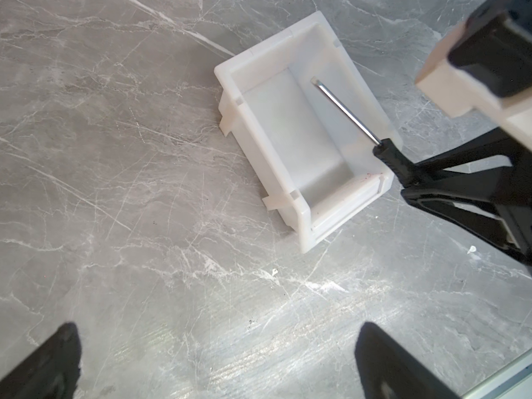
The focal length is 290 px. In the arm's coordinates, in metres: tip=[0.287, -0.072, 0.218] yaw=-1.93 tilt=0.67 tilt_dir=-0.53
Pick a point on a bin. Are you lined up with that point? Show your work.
Bin: at (268, 47)
Where the gripper would land if lowered straight down: (198, 270)
Offset right in the picture ≈ 0.058 m
Offset up in the picture ≈ 0.188 m
Picture right, in the arm's axes = (cos(yaw), sin(yaw)) = (cos(-1.93), sin(-1.93)) = (-0.352, -0.936)
Picture up, in the arm's axes = (-sin(yaw), cos(yaw)) = (0.936, -0.352)
Move = offset right * picture right + offset up * picture up = 0.058 * (-0.352, -0.936) + 0.188 * (0.936, -0.352) = (0.156, -0.120) m
Goal = tip + move = (0.287, -0.072) + (0.156, -0.120) = (0.443, -0.192) m
Length of the move = sqrt(0.156^2 + (-0.120)^2) = 0.197 m
Lined up (within 0.02 m)? 0.197 >= 0.02, so no
